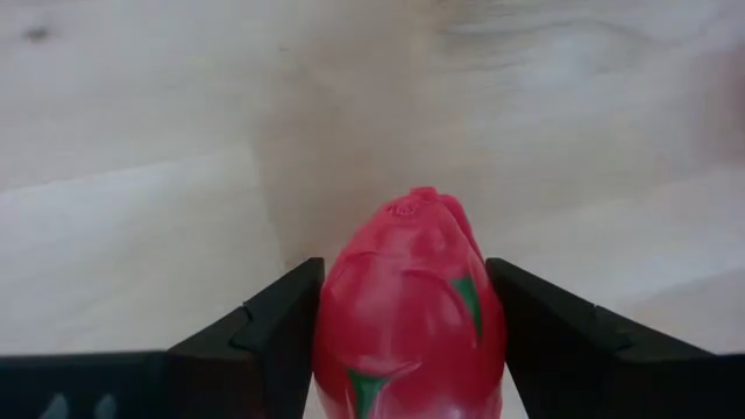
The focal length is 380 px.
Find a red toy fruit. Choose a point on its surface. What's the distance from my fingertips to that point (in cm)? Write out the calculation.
Where the fingertips would meet: at (410, 278), depth ≈ 11.0 cm
Red toy fruit: at (410, 348), depth ≈ 7.8 cm
Forward = object depth - fingertip depth = 7.8 - 11.0 = -3.2 cm
Right of the fingertips ≈ -0.3 cm
Down from the fingertips ≈ 0.9 cm
Straight-line distance = sqrt(forward^2 + right^2 + down^2) = sqrt((-3.2)^2 + (-0.3)^2 + 0.9^2) = 3.3 cm
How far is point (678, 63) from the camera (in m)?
0.14
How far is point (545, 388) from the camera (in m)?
0.08
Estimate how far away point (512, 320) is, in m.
0.09
